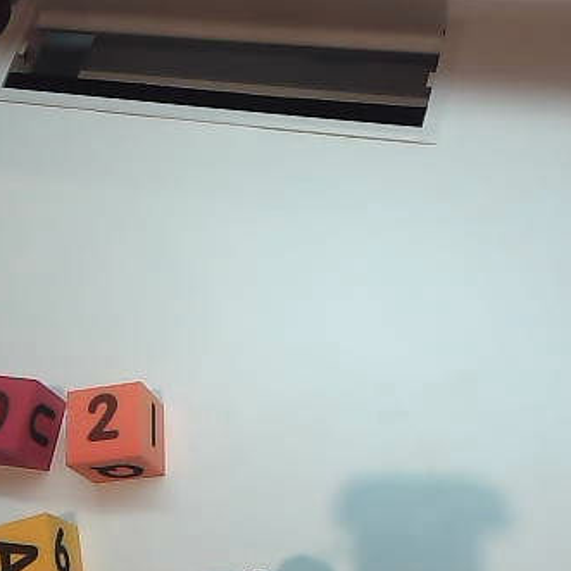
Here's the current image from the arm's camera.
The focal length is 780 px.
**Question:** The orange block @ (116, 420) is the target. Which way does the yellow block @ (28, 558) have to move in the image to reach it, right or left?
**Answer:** Right

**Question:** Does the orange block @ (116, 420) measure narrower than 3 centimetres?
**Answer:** No

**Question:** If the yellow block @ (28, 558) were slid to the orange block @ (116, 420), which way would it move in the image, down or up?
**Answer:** Up

